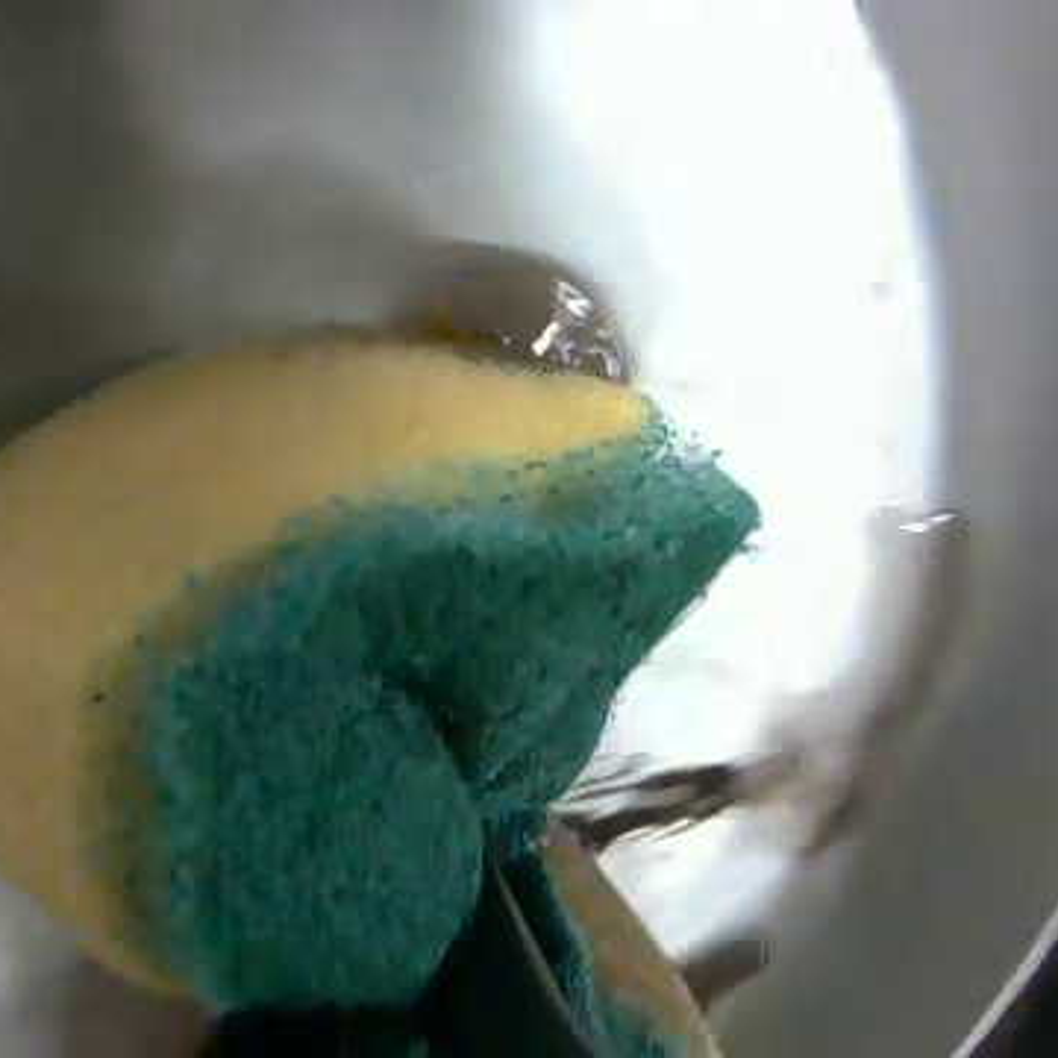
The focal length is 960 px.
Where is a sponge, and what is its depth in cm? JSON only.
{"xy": [277, 606], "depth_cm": 5.9}
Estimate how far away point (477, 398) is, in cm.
7.3
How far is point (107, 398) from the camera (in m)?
0.076
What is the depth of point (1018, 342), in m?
0.117
